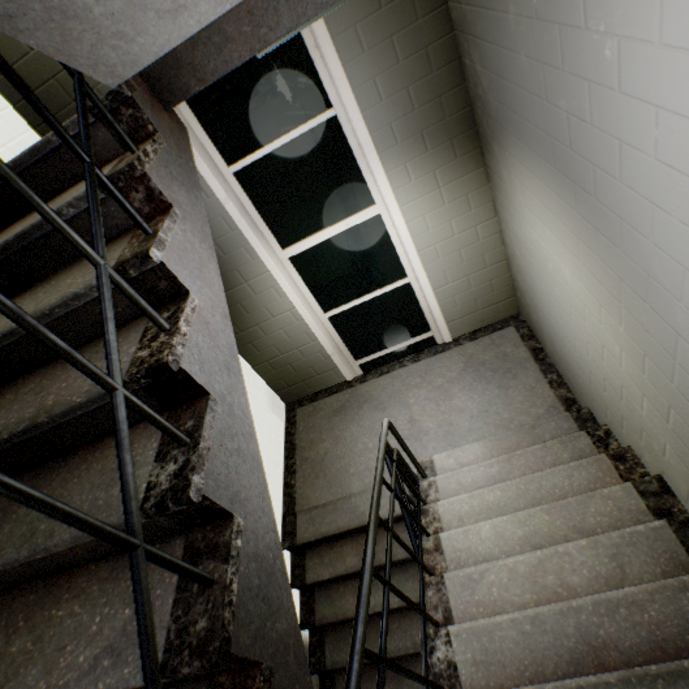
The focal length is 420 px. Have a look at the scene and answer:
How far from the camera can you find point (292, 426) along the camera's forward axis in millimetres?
4993

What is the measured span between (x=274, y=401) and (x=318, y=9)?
13.4 feet

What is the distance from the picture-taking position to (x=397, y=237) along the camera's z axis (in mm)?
4100

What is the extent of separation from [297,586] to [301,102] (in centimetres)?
418

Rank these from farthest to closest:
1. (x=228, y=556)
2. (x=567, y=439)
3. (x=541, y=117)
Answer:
(x=567, y=439) → (x=541, y=117) → (x=228, y=556)

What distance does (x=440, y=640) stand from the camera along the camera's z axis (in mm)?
2039

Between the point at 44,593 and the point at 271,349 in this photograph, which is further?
the point at 271,349

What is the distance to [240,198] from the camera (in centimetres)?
372

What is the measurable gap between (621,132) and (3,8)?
1.83 m

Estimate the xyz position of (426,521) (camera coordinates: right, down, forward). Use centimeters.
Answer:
(59, 129, 300)

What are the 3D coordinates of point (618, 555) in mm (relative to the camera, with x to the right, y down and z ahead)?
(1387, 1074, 2108)

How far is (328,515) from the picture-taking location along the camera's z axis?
13.0 ft

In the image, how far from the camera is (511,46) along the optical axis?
2117 mm

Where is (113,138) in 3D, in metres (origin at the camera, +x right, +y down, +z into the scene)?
(-0.86, -0.77, 1.57)

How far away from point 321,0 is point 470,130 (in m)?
2.19

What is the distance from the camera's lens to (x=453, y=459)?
3.62m

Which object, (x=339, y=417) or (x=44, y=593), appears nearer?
(x=44, y=593)

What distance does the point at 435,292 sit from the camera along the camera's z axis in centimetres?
437

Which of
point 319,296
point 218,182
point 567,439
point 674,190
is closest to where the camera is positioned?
point 674,190

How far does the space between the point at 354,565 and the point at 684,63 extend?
12.6 feet

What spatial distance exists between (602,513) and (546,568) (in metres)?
0.52

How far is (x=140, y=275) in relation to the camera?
4.21 ft

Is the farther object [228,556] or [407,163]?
[407,163]
